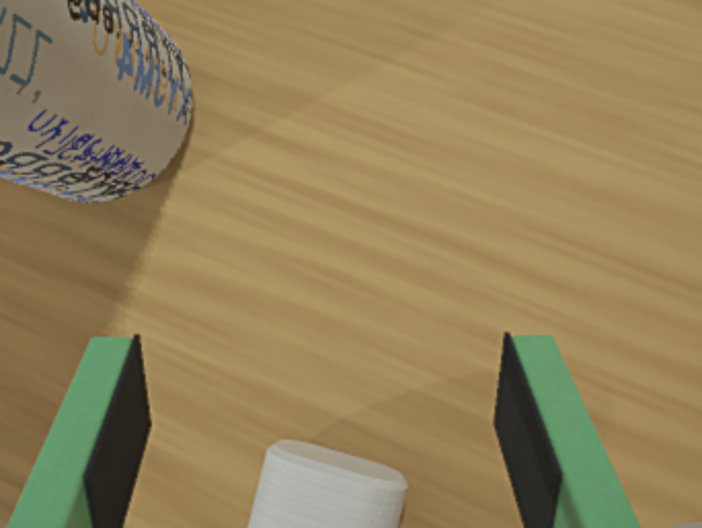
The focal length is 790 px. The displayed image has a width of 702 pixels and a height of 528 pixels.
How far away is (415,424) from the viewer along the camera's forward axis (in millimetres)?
191

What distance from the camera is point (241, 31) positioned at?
0.678 ft

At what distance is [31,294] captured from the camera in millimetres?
209

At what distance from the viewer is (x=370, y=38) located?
20.1 centimetres

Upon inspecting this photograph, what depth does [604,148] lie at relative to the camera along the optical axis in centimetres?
19.0

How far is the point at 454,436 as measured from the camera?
19.0 centimetres

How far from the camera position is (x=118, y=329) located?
205 mm

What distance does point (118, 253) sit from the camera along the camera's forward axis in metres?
0.207
